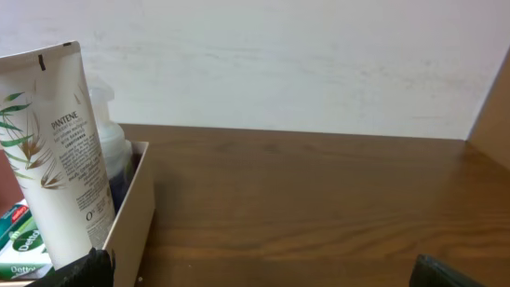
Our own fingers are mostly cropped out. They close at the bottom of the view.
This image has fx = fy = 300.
How far off is the white tube seen at (31, 83) from the fingertips in each gripper direction?
=> 12.3 centimeters left / 4.5 centimeters up / 9.1 centimeters forward
From the wrist camera, does the green soap pack seen at (22, 262) show up left or right of the gripper?
=> left
What's the along-axis gap between the gripper tips and the green soap pack seen at (22, 262)?
=> 12.9 centimeters
